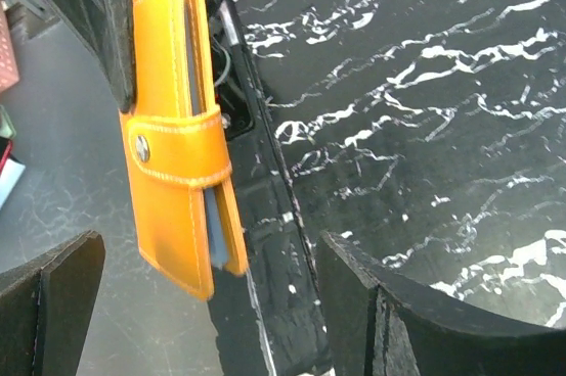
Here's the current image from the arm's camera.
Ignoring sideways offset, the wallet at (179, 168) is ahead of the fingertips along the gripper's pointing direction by 1.3 cm.
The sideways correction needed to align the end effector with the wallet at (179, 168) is 0.8 cm to the left.
